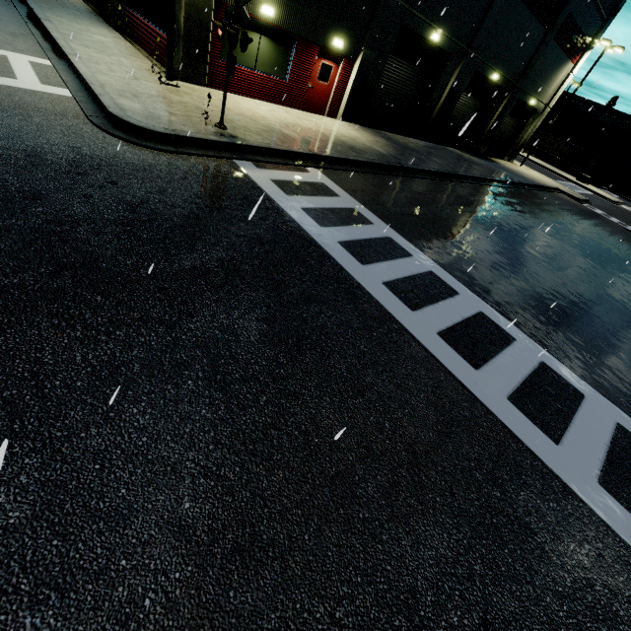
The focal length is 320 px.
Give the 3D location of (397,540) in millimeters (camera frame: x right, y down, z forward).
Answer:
(741, 2026, 2838)

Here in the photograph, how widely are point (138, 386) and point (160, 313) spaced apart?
41.0 inches

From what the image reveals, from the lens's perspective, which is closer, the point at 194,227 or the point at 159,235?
the point at 159,235

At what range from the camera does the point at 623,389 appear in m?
6.21

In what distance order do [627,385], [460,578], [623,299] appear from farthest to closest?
[623,299], [627,385], [460,578]

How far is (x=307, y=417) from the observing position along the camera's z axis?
3.44m

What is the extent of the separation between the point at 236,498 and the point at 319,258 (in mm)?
4289

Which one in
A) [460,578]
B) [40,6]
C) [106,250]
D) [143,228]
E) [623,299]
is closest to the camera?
[460,578]

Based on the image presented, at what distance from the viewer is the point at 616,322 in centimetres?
886

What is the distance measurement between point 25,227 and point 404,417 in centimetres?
541

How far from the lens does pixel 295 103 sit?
1431cm

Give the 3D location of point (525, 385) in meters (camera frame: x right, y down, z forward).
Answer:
(3.48, 1.17, 5.21)

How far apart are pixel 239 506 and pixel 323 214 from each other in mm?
6393

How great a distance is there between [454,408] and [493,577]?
1.81 meters

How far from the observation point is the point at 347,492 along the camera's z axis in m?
3.00

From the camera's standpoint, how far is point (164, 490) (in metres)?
2.53

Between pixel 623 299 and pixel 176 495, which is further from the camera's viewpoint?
pixel 623 299

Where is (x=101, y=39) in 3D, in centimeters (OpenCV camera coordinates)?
(-787, -1011, 1158)

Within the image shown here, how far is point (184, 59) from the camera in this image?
10.7 meters

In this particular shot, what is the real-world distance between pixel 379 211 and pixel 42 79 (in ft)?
29.8

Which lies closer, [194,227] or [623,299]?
[194,227]

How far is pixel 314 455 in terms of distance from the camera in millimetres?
3156

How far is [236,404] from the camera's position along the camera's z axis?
3268mm
